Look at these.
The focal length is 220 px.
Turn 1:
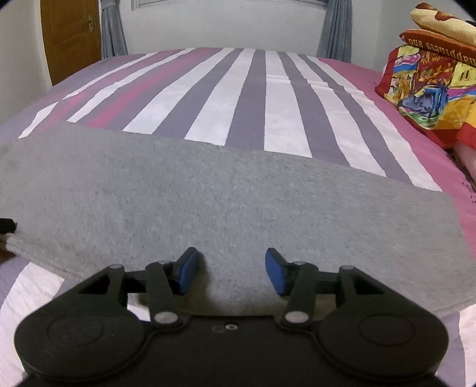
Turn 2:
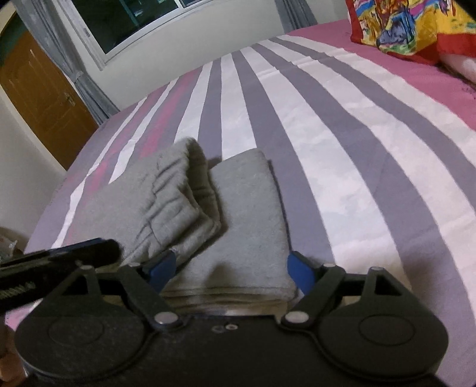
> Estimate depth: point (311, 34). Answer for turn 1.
51.7 in.
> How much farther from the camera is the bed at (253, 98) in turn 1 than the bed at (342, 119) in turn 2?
3.8 in.
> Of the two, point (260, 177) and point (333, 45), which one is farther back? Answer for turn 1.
Point (333, 45).
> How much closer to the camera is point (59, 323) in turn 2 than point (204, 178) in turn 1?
6.7 in.
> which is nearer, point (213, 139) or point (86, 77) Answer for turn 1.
Point (213, 139).
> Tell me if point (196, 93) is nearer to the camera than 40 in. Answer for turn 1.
Yes.
